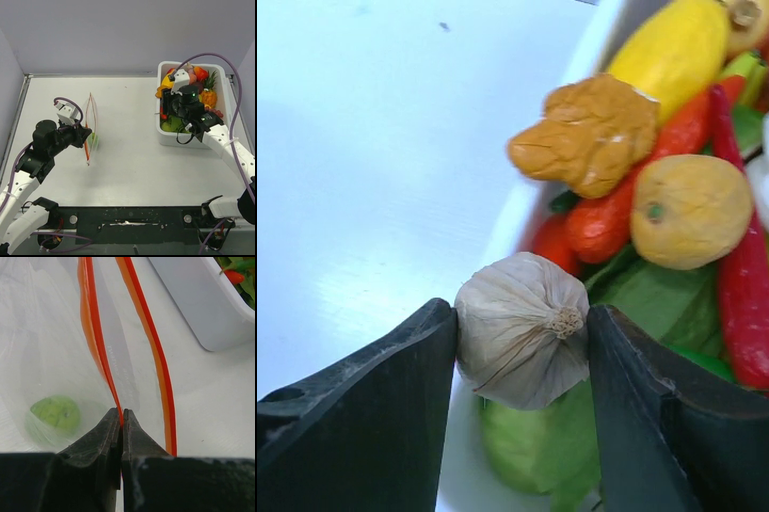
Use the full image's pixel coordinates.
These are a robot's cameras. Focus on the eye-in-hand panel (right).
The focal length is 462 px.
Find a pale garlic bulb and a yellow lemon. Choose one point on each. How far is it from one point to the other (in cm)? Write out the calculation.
Pale garlic bulb: pixel (518, 336), depth ~ 12.9 cm
Yellow lemon: pixel (688, 208), depth ~ 22.5 cm
Difference in the image plane ~ 9.3 cm
Depth difference = 22.5 - 12.9 = 9.6 cm
Straight-line distance = sqrt(difference in the image plane**2 + depth difference**2) = sqrt(9.3**2 + 9.6**2) = 13.4 cm
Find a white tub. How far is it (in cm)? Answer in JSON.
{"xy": [460, 453], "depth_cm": 23.7}
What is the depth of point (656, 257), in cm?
23.8
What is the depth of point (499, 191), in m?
0.41
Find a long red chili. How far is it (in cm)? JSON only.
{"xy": [742, 267], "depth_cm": 24.0}
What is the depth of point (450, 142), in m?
0.42
